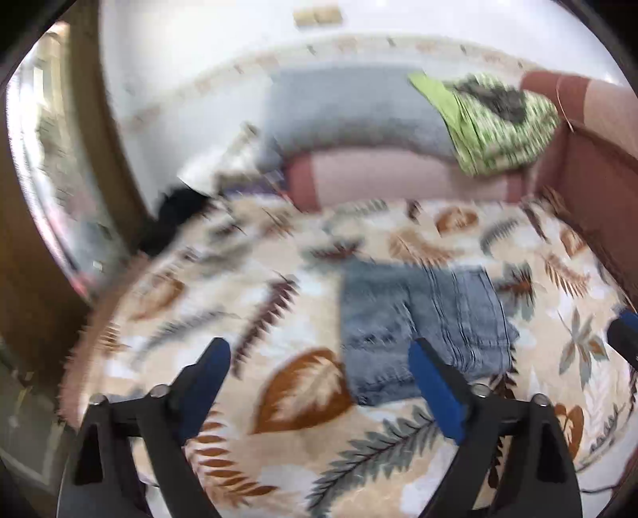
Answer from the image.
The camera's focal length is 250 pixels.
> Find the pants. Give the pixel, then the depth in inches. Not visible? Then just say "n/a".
<423, 331>, 11.0 inches
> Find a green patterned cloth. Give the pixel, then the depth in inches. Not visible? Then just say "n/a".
<499, 128>, 16.7 inches
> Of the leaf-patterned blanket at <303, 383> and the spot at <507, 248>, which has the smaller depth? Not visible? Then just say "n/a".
the leaf-patterned blanket at <303, 383>
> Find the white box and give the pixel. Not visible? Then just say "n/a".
n/a
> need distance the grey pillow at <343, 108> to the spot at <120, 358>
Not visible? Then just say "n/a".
about 32.2 inches
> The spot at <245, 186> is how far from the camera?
about 28.8 inches
